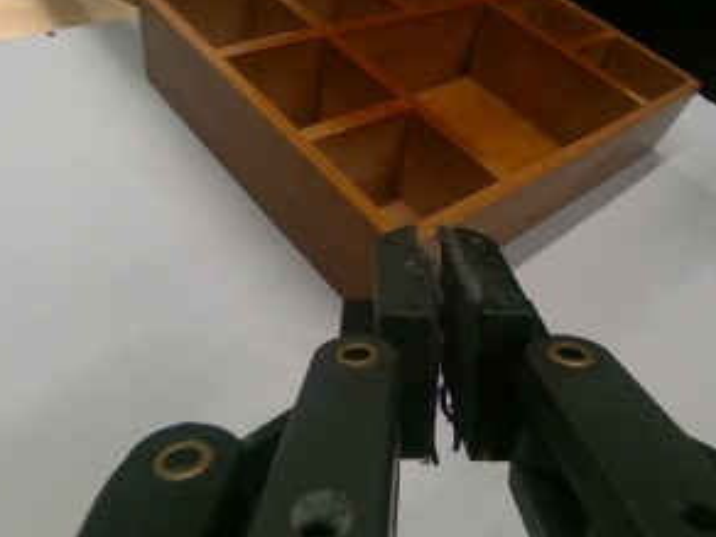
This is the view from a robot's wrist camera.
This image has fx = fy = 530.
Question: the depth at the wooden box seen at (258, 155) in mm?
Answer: About 231 mm.

